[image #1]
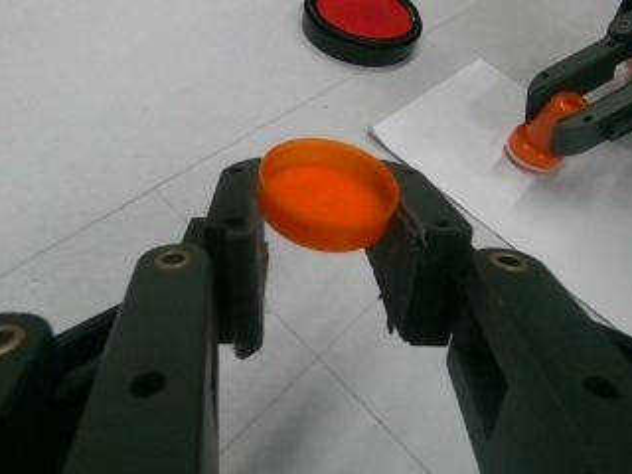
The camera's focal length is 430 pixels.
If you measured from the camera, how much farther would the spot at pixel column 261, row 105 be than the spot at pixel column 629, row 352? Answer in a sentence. I'd say 137mm.
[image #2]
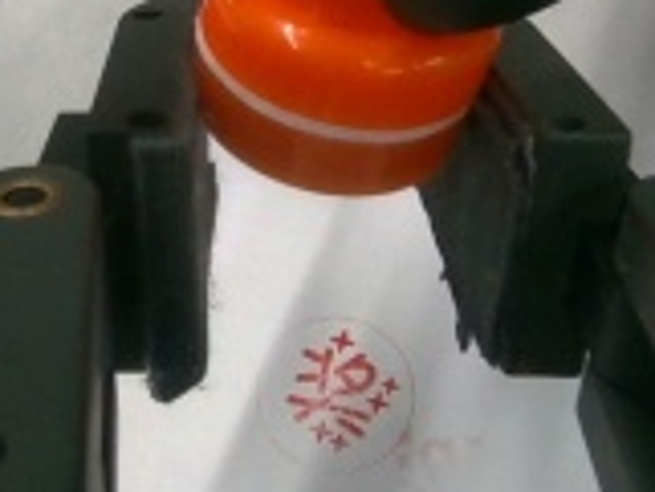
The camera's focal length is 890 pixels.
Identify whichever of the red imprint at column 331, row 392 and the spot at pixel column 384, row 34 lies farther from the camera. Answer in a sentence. The red imprint at column 331, row 392 is farther.
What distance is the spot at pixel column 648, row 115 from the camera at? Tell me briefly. Around 160mm.
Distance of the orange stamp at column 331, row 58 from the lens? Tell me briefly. Close to 76mm.
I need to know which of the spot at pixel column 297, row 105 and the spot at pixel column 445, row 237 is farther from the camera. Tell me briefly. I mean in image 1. The spot at pixel column 297, row 105.
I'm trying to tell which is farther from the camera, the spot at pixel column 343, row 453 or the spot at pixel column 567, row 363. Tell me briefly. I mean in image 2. Farther: the spot at pixel column 343, row 453
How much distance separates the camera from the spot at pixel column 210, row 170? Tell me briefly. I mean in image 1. 179mm from the camera.
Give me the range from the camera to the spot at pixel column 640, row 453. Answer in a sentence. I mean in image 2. It's about 81mm away.
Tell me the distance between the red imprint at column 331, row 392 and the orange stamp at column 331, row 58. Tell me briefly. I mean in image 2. ~73mm
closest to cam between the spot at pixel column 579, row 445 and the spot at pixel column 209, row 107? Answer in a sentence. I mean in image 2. The spot at pixel column 209, row 107 is closer to the camera.
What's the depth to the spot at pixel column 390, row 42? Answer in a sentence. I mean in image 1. It's roughly 233mm from the lens.
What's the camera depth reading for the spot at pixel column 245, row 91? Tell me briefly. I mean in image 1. Close to 210mm.
